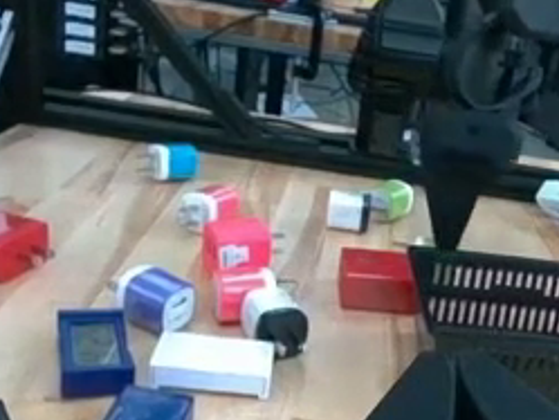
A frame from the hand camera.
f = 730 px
Which of the spot at pixel (319, 268) and the spot at pixel (521, 194) is at the front, depth-wise?
spot at pixel (319, 268)
Say which is more distant from the camera: the spot at pixel (391, 88) or the spot at pixel (461, 180).
spot at pixel (391, 88)
How far does the spot at pixel (333, 360) lie from the point of view of this shot? Report lengths in mm. Leave out the unit.
429
If you measured straight from the spot at pixel (319, 268) to the spot at pixel (461, 180) with a ruler, what would you get? Report lengths in mm. Leave out the unit.
132
the spot at pixel (477, 396) or the spot at pixel (315, 207) nearer to camera
spot at pixel (477, 396)
